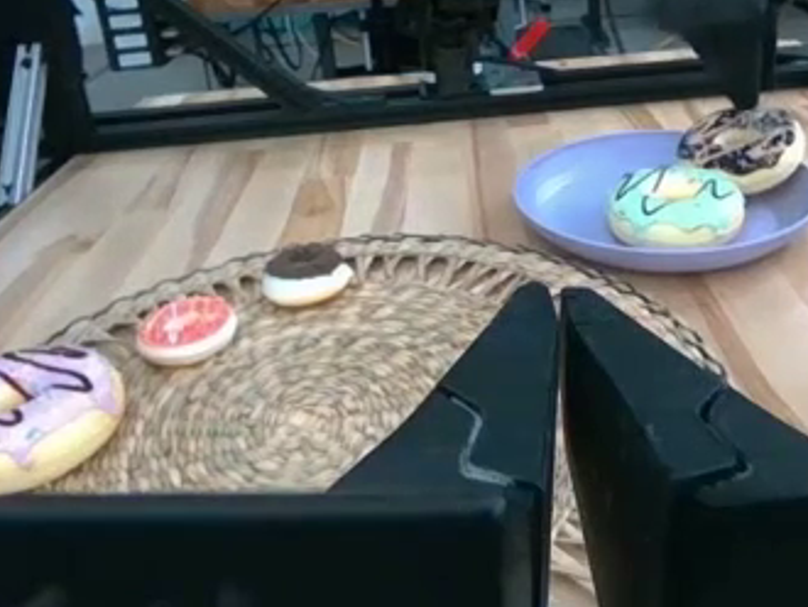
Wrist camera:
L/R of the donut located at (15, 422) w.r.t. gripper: left
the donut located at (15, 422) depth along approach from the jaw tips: 17.5 centimetres
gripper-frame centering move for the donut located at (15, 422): left 20.8 centimetres / down 14.3 centimetres
